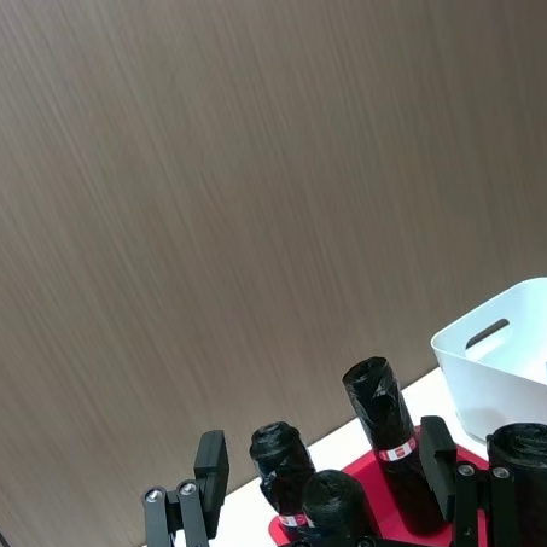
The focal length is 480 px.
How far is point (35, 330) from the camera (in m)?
0.456
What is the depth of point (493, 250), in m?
0.703
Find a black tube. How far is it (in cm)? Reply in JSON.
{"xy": [370, 383], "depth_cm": 38.9}
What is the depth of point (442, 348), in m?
0.526
